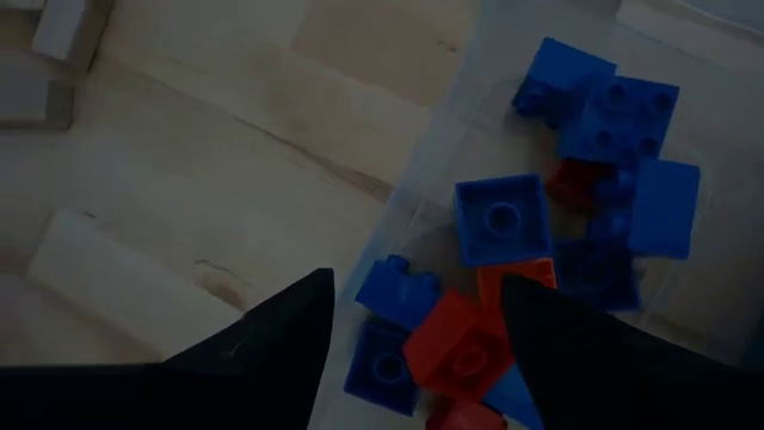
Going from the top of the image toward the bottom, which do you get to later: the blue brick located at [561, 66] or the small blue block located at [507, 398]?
the small blue block

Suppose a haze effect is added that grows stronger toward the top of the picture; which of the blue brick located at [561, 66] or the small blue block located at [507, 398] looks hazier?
the blue brick

